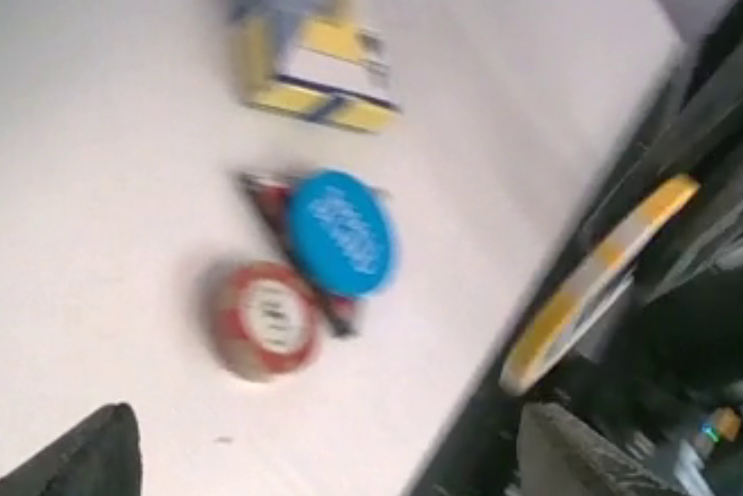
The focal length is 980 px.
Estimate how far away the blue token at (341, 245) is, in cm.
37.9
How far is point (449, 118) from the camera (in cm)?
46.6
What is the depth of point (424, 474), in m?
0.38
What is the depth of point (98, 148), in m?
0.32
